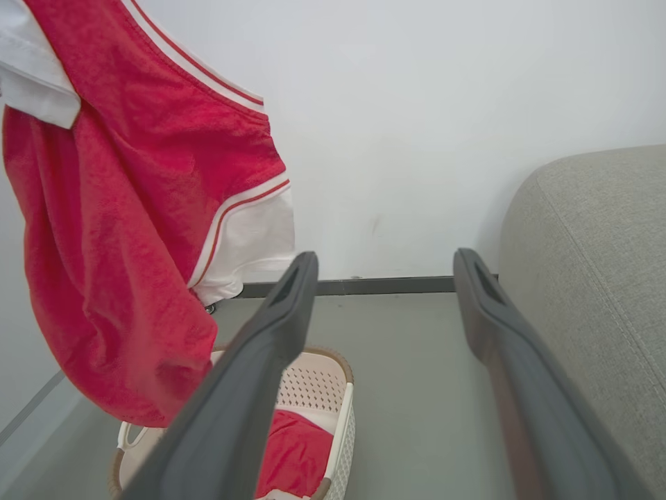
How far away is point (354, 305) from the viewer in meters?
0.80

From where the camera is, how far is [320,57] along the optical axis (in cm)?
51.9

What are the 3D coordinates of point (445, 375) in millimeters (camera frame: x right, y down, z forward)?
(205, 227, 601)

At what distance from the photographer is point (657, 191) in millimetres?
309

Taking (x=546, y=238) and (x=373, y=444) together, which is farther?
(x=373, y=444)

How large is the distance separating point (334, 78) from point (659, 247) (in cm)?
47.2

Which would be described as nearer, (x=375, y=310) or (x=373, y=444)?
(x=373, y=444)

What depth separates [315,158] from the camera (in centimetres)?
62.5

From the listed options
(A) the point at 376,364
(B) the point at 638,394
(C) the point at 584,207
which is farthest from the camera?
(A) the point at 376,364

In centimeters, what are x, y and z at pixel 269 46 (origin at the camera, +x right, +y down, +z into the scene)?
(-9.6, -31.3, 52.7)

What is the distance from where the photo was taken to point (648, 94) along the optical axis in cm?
43.2

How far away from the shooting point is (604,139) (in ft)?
1.58

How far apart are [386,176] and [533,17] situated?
31.1cm

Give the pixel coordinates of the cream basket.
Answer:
[340,416]

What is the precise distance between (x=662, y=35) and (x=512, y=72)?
7.61 inches

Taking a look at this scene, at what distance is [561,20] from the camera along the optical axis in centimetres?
41.1

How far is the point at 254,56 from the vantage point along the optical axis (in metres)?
0.54

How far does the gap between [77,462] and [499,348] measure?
0.82m
